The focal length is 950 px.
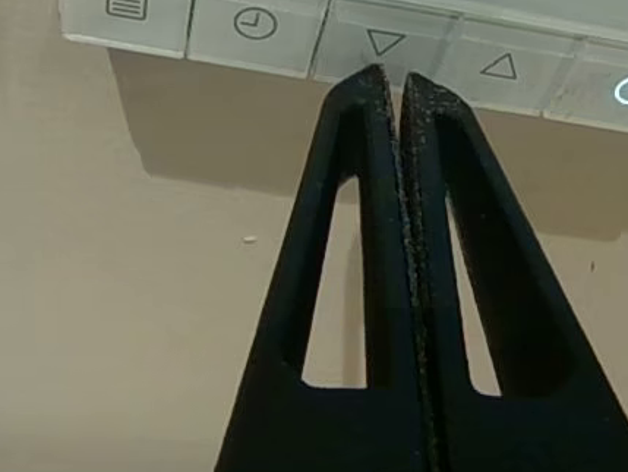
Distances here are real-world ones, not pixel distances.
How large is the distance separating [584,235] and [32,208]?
10.2 centimetres

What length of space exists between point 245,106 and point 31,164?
4.2cm

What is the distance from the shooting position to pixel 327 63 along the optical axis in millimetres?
123

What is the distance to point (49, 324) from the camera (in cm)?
20.7

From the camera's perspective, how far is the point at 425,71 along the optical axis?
123mm

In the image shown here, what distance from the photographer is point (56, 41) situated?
143 millimetres

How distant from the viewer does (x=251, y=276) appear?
0.191 m

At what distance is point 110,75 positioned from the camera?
0.485 ft

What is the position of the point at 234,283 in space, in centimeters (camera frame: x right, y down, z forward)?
(-1.6, 0.9, 19.4)

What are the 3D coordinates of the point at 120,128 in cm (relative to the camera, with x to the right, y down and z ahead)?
(-3.2, -1.8, 15.8)

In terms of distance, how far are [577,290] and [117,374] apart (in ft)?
0.345

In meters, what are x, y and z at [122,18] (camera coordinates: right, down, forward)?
(-0.024, -0.027, 0.117)

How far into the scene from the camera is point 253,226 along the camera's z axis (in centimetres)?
17.8

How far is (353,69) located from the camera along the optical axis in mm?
123

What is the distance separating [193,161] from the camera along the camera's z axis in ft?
0.538
